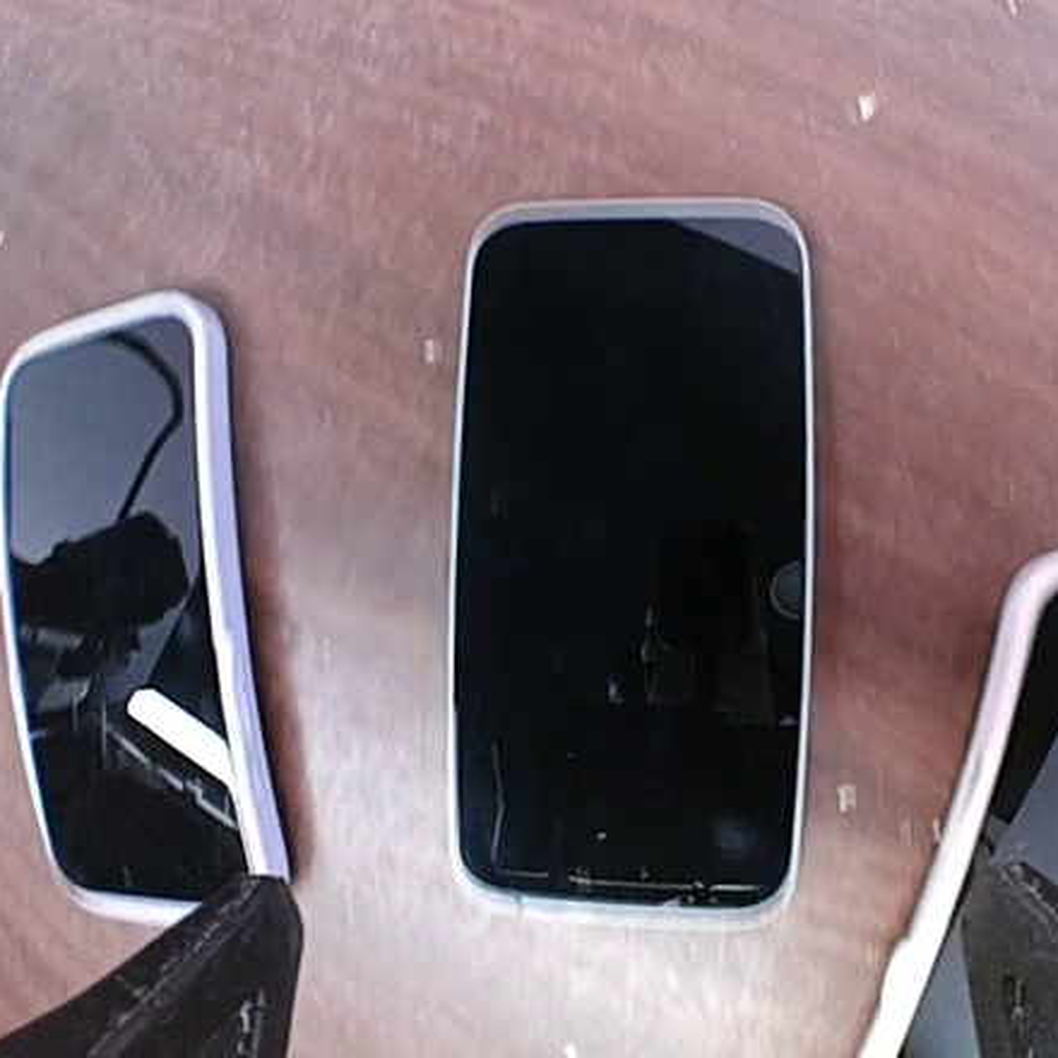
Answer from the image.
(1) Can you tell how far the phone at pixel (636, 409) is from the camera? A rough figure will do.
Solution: roughly 16 cm
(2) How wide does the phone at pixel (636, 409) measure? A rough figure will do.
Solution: roughly 7 cm
